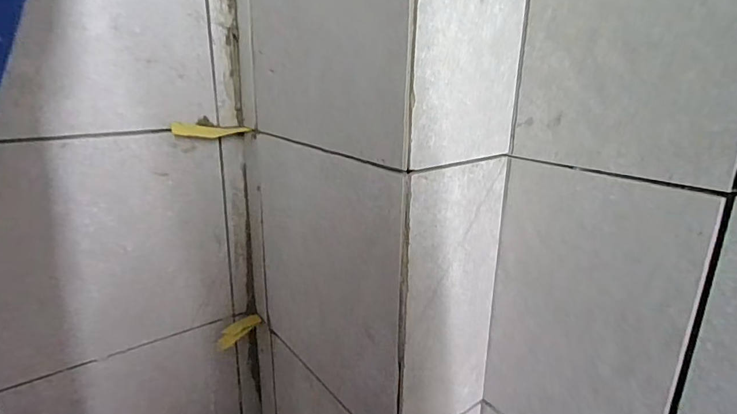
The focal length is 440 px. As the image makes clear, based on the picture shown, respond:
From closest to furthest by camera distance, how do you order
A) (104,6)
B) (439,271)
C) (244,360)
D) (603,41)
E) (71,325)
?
(603,41) < (439,271) < (104,6) < (71,325) < (244,360)

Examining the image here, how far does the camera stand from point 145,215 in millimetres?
292

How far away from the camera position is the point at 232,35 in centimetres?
29.5

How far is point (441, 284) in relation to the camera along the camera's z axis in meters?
0.212

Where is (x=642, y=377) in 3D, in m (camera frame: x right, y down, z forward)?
(0.118, 0.074, 0.188)

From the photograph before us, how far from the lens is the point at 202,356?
34.2cm

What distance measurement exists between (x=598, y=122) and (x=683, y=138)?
32 mm

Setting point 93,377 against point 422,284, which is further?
point 93,377

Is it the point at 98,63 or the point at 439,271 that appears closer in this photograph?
the point at 439,271

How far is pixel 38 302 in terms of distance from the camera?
26.9 cm

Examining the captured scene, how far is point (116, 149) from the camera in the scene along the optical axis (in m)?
0.273

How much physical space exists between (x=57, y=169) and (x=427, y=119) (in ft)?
0.723

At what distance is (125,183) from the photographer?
0.281 meters

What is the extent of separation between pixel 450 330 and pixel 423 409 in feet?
0.143

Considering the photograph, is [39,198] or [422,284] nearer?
[422,284]

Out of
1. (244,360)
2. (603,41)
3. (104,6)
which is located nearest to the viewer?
(603,41)

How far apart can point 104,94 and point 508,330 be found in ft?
0.892

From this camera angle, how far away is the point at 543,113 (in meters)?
0.203

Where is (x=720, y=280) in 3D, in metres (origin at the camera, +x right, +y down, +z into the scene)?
(0.128, 0.027, 0.159)

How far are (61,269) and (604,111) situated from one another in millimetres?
312

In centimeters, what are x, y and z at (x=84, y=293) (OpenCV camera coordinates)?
(-18.3, 5.6, 28.4)

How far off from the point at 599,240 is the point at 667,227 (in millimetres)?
27

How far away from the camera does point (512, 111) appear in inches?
8.42
